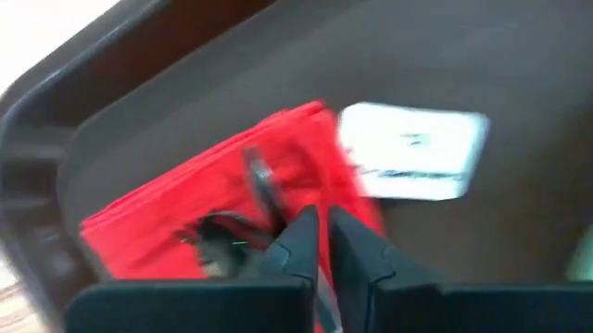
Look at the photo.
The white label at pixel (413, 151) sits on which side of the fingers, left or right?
right
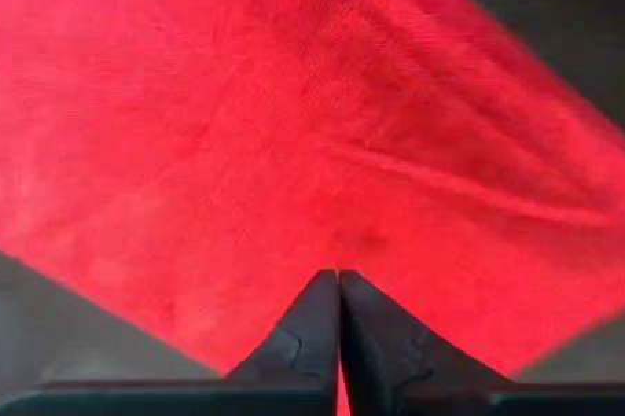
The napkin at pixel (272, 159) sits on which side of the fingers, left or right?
left
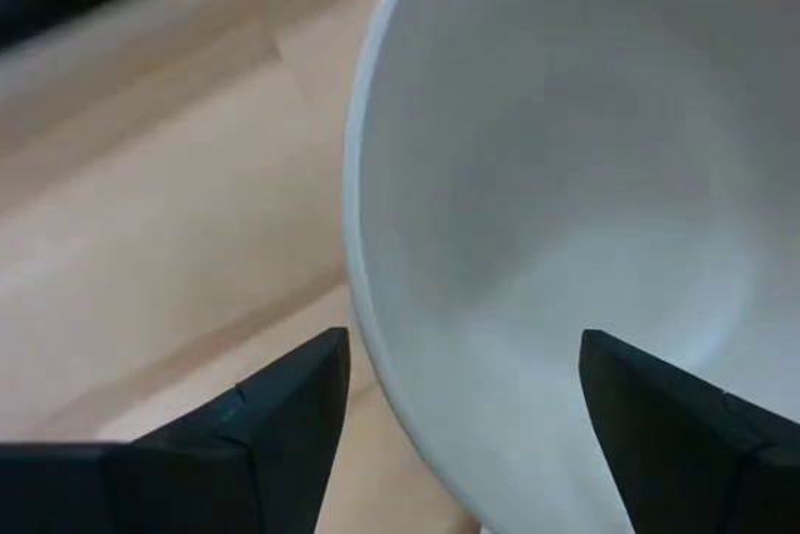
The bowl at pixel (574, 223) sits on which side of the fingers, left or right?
right
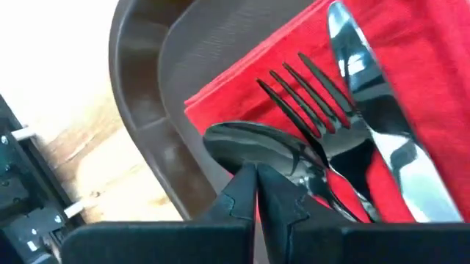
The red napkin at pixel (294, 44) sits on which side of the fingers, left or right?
right
